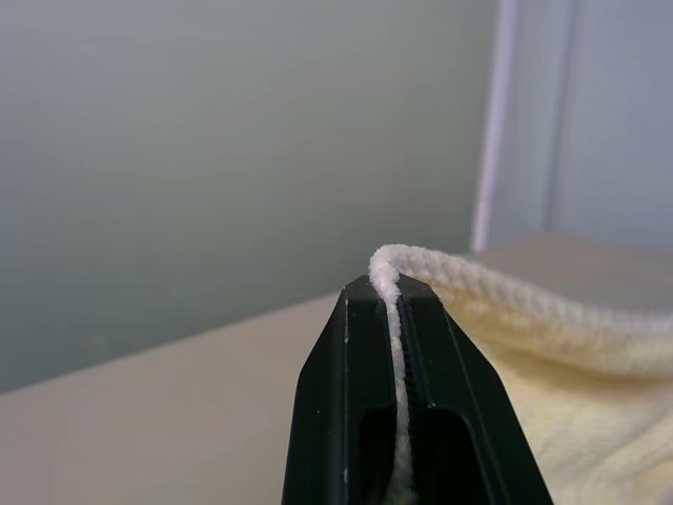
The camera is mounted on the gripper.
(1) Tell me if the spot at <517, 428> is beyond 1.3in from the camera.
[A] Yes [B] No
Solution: A
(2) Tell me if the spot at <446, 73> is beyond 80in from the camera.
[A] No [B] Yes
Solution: A
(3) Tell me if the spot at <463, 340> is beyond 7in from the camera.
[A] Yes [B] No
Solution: B
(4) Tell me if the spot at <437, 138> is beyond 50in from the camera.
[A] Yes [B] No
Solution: B
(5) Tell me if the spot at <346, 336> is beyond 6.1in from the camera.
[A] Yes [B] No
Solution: B
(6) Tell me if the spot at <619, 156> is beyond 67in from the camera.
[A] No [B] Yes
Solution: A
